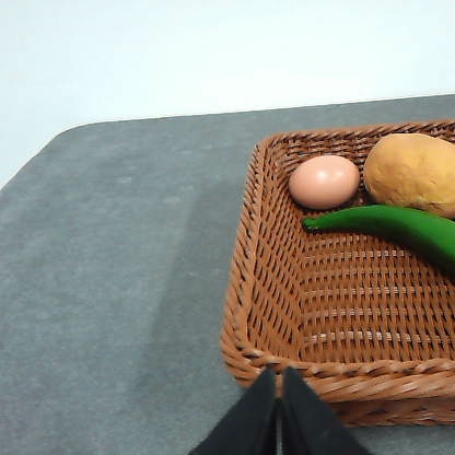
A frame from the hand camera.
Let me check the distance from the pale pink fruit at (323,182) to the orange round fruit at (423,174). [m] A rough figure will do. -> 0.08m
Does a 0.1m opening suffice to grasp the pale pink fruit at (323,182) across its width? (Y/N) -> Y
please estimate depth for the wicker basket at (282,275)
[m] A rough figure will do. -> 0.31m
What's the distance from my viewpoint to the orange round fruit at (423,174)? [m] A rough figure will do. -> 0.35m
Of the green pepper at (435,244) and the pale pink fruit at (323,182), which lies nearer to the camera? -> the green pepper
